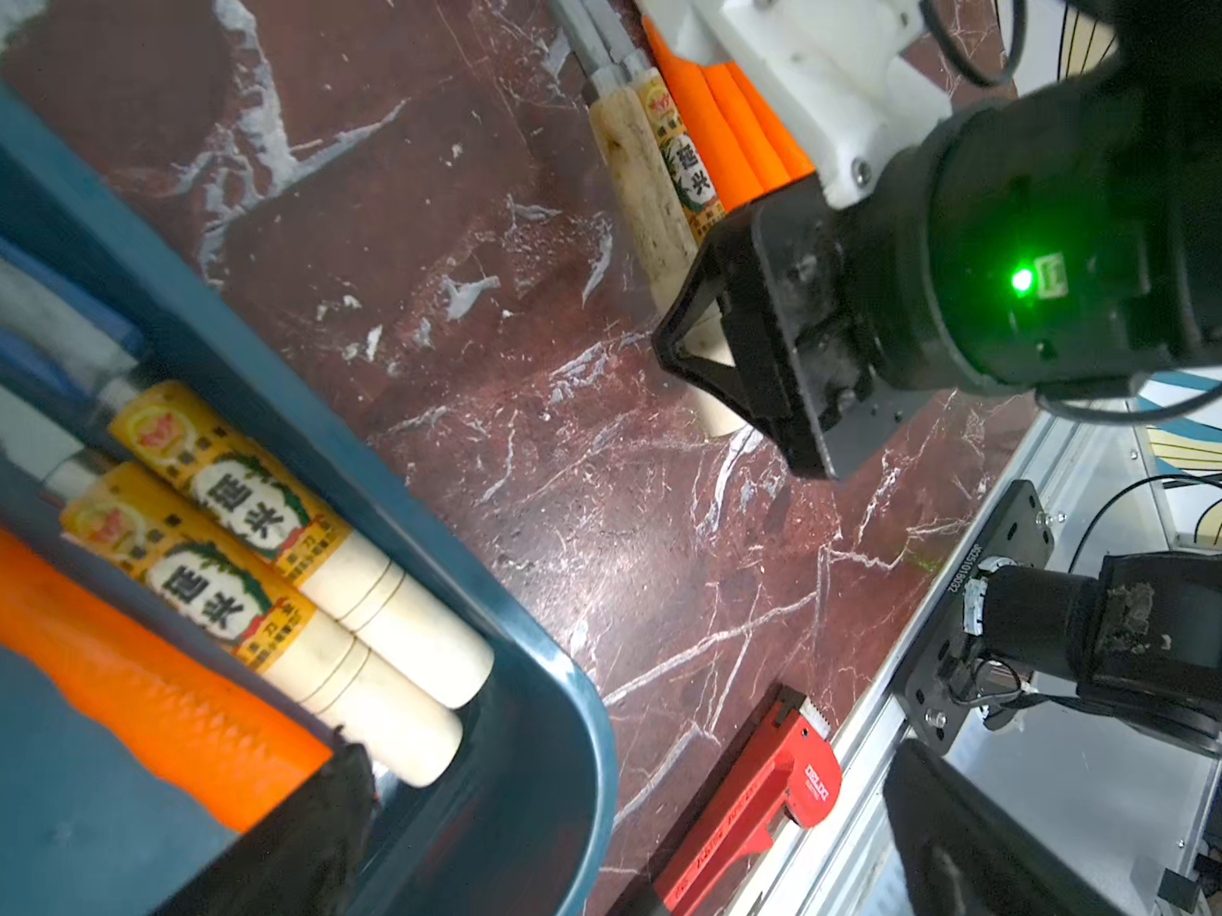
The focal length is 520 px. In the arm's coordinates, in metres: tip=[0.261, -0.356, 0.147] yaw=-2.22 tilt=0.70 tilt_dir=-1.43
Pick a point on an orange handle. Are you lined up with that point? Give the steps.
Orange handle: at (103, 648)
Going straight down, the gripper lands at: (527, 666)
Gap right in the image ≈ -0.098 m
Gap up in the image ≈ 0.006 m
Image right, in the arm's axes = (cos(yaw), sin(yaw)) = (cos(-2.22), sin(-2.22)) = (-0.605, -0.797)
Image up, in the arm's axes = (-sin(yaw), cos(yaw)) = (0.797, -0.605)
Move = gap right * image right + gap up * image up = -0.098 * (-0.605, -0.797) + 0.006 * (0.797, -0.605) = (0.064, 0.074) m
Goal = tip + move = (0.261, -0.356) + (0.064, 0.074) = (0.325, -0.282) m
Length of the move = sqrt(0.064^2 + 0.074^2) = 0.098 m
Lined up (within 0.02 m)? 0.098 >= 0.02, so no
